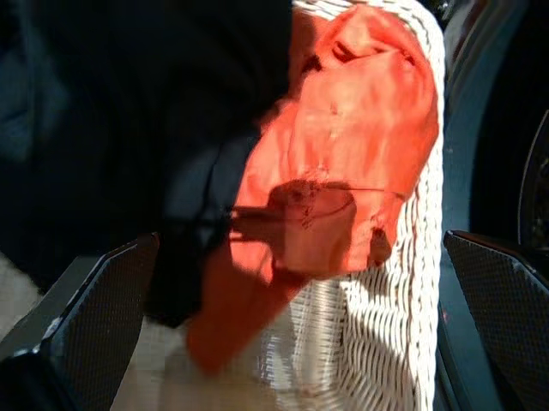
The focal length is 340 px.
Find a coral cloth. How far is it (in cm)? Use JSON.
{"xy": [338, 158], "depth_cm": 17.8}
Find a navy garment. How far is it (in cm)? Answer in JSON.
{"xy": [132, 100], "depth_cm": 17.3}
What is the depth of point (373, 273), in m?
0.233
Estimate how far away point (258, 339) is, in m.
0.236
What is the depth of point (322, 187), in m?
0.182
